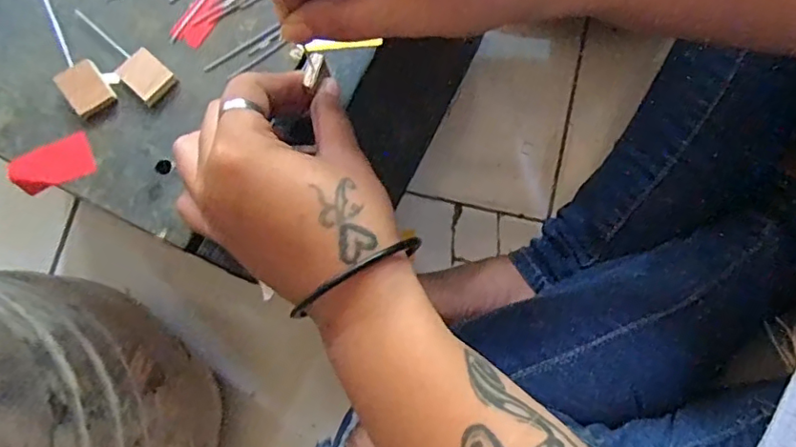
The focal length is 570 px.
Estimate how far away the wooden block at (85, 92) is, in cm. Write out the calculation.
Edges: (69, 67), (99, 111)
Real size ≈ 2.7 cm
Size in the image = √((99 − 69)² + (111 − 67)²) = 53 px
Depth = focal length × real size / size in the image = 570 × 2.7 / 53 = 29.0 cm
